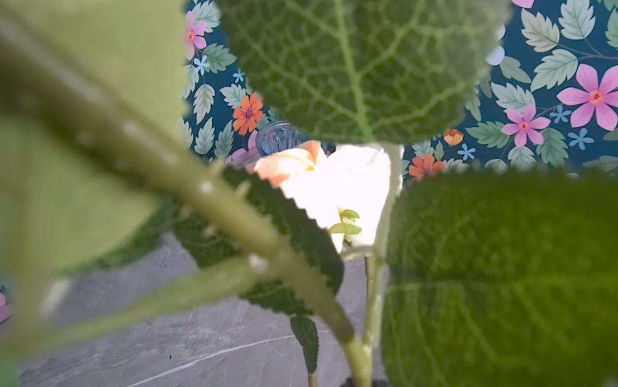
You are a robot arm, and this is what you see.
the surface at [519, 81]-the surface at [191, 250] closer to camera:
the surface at [191, 250]
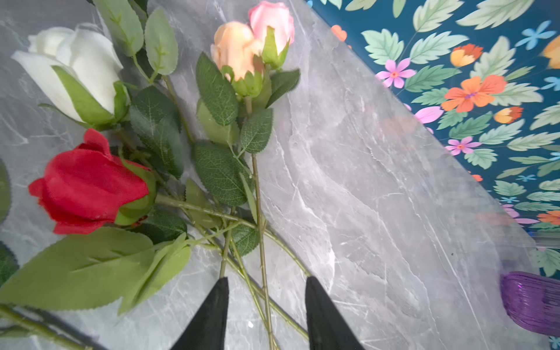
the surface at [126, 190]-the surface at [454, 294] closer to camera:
the surface at [126, 190]
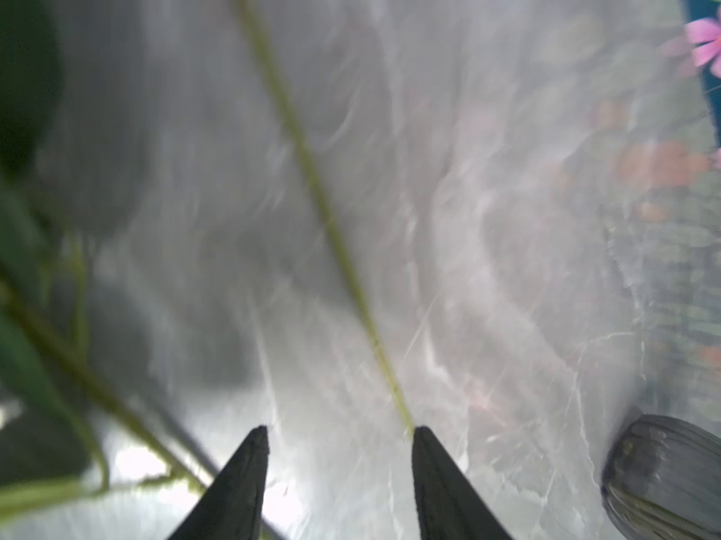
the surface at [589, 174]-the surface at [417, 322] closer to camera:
the surface at [417, 322]
